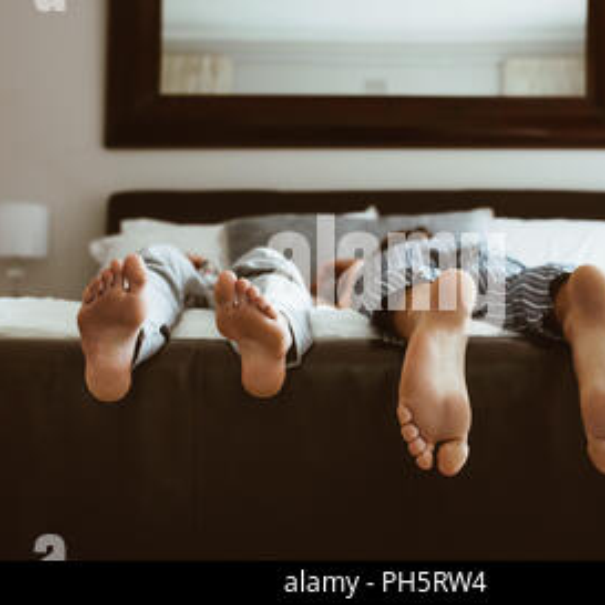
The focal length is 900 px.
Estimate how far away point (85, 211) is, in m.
3.594
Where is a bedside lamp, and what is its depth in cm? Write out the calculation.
Location: (16, 236)
Edges: (16, 295), (18, 202)
Apparent size = sqrt((18 - 16)^2 + (295 - 202)^2) = 93 px
Physical size: about 34.2 cm
Depth = focal length * physical size / apparent size = 900 * 34.2 / 93 = 331.0 cm
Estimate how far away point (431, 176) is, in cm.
359.4
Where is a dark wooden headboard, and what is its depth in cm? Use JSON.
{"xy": [360, 198], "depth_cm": 342.6}
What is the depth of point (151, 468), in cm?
164.0
